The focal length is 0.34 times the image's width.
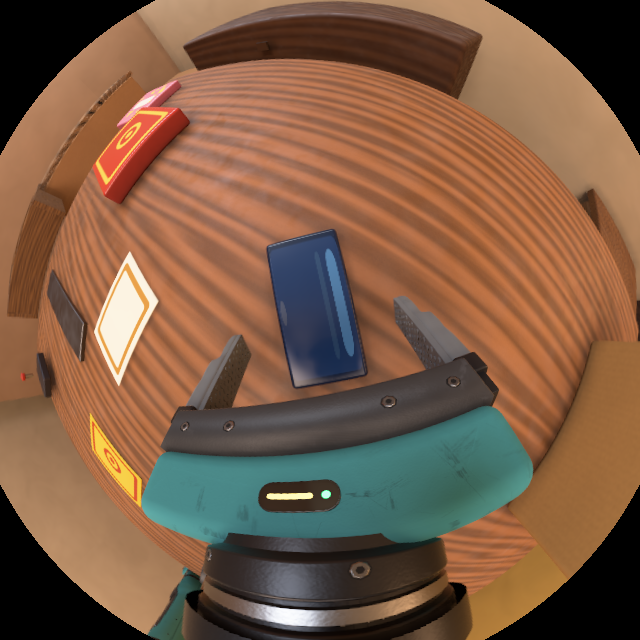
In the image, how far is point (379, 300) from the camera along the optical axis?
0.202 m

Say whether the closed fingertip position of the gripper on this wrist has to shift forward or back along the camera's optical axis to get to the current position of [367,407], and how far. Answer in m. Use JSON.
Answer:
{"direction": "back", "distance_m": 0.096}

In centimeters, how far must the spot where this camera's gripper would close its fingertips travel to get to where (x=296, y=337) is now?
5.2

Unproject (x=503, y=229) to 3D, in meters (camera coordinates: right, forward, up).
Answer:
(0.232, 0.187, 0.114)

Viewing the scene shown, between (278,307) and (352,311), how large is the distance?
0.069 m

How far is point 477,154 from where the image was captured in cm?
19.2

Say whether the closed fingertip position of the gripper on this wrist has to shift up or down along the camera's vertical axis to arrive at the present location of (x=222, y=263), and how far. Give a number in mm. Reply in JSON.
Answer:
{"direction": "up", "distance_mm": 69}

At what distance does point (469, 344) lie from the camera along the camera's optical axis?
7.46 inches

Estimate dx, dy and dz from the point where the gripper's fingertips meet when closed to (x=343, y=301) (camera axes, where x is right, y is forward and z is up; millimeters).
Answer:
(23, 44, 23)

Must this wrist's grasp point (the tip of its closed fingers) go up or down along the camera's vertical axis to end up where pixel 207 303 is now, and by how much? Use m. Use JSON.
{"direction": "up", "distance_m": 0.024}

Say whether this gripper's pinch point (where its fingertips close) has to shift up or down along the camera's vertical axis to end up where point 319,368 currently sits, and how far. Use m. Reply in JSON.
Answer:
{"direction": "down", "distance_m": 0.039}

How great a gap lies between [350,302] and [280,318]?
0.067m

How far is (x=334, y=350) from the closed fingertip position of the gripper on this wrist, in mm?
50

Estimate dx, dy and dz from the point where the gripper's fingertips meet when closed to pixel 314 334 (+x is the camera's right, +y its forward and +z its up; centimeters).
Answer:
(-0.4, 4.5, -0.7)

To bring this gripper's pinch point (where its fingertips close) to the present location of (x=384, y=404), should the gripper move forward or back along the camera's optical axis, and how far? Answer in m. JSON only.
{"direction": "back", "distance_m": 0.098}

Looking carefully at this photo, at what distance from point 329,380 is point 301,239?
5.44 inches

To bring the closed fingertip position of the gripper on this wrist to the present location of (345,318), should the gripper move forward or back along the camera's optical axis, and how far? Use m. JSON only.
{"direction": "forward", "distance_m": 0.043}

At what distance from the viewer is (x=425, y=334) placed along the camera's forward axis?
9.8cm

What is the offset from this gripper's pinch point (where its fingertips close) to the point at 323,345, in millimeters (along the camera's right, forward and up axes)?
(5, 44, -17)

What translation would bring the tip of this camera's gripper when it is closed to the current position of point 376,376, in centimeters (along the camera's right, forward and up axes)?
(5.6, 4.7, -4.8)
